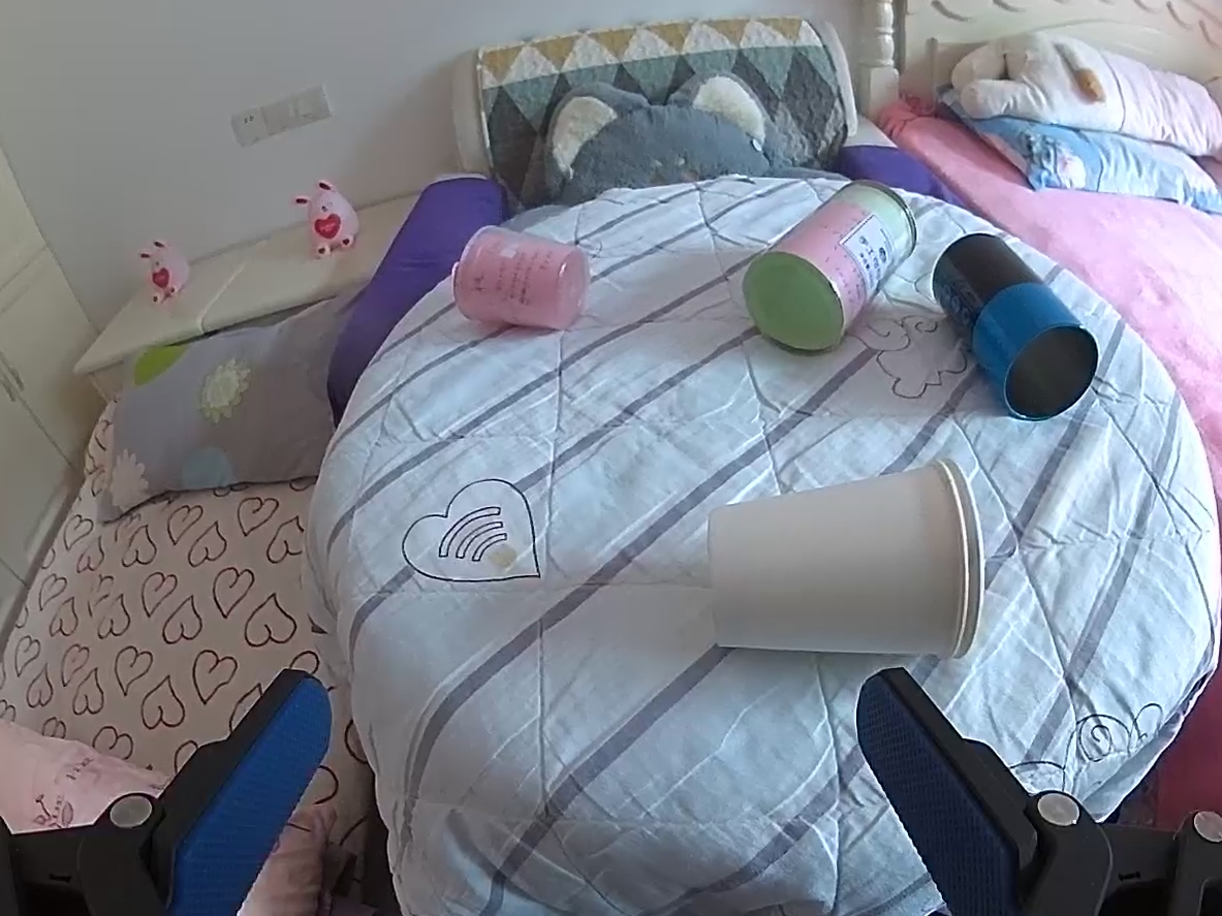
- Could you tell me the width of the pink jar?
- 5.8 cm
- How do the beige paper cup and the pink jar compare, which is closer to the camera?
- The beige paper cup
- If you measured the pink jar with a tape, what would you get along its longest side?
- 8.3 cm
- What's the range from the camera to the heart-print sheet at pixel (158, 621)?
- 84.5 cm
